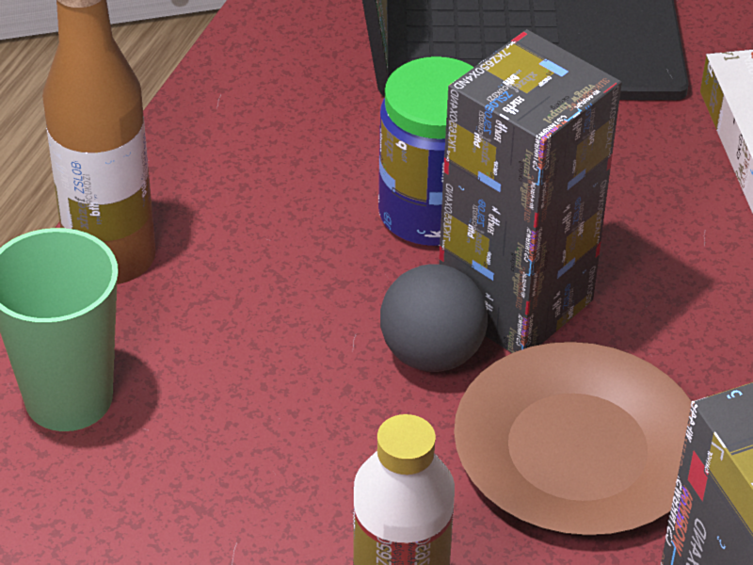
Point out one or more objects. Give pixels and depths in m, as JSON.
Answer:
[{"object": "ball", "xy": [433, 317], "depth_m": 1.202}, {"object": "bottle", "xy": [403, 499], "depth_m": 1.040}]

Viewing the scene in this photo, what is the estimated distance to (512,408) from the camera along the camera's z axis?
48.02 inches

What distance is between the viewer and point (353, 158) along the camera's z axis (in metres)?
1.39

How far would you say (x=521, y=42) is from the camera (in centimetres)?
118.7

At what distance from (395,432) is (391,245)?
12.19 inches

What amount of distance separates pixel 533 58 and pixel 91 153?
0.27 m

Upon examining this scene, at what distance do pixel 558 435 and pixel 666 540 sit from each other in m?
0.14

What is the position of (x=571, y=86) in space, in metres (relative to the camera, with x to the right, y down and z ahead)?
(0.113, -0.114, 1.159)

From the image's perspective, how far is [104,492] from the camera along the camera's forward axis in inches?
46.37

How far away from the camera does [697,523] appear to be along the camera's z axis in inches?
40.97

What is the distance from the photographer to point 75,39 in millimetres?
1172

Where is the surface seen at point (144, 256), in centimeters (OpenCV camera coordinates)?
(-15.1, -1.7, 129.8)

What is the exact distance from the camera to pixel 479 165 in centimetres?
117.9

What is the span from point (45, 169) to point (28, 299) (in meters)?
1.40

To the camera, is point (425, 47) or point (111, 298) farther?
point (425, 47)

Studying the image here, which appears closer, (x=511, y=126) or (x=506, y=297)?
(x=511, y=126)

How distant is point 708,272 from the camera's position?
1314 mm

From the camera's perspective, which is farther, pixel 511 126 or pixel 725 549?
pixel 511 126
